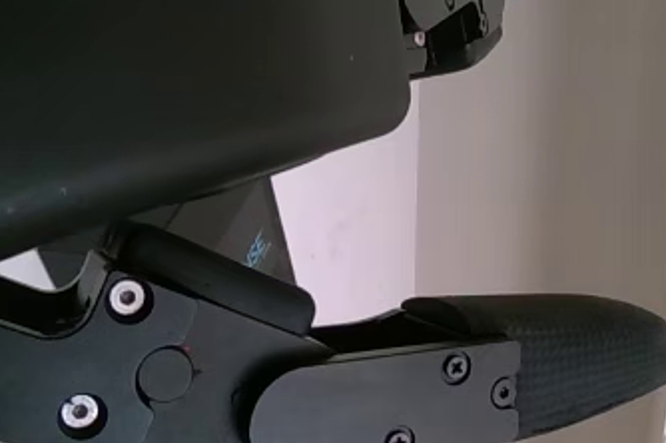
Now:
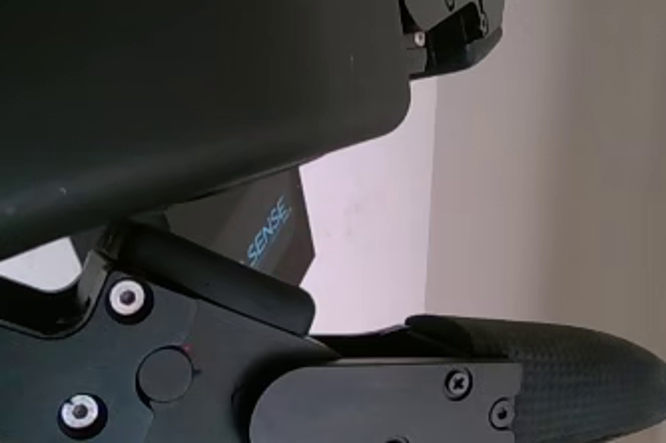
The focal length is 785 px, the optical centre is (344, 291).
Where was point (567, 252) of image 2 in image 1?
[554, 258]
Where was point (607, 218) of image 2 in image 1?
[593, 223]
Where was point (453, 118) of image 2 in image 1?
[438, 129]
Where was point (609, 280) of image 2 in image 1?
[597, 284]
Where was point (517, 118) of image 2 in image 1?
[501, 127]
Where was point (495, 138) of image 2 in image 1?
[480, 148]
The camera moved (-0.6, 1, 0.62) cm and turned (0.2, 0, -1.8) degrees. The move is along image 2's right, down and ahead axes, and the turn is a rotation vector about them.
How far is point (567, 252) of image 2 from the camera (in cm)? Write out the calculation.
Same point in image 1: (554, 258)
Lens distortion: small
Corrected for the turn = (554, 258) rotated by (-0.2, 0, 1.8) degrees = (555, 267)
Disparity in y = 267 - 252 = 15 px
Pixels from centre = 267 - 291 = -24 px
Depth = (focal length * move down - pixels from centre * move ahead) / disparity = (785 * 1 - (-24) * 0.62) / 15 = (785 - (-14.88)) / 15 = 799.88 / 15 = 53.3 cm
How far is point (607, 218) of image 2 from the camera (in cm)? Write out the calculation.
Same point in image 1: (593, 223)
Lens distortion: small
Corrected for the turn = (593, 223) rotated by (-0.2, 0, 1.8) degrees = (595, 234)
Disparity in y = 234 - 218 = 16 px
Pixels from centre = 234 - 291 = -57 px
Depth = (focal length * move down - pixels from centre * move ahead) / disparity = (785 * 1 - (-57) * 0.62) / 16 = (785 - (-35.34)) / 16 = 820.34 / 16 = 51.3 cm
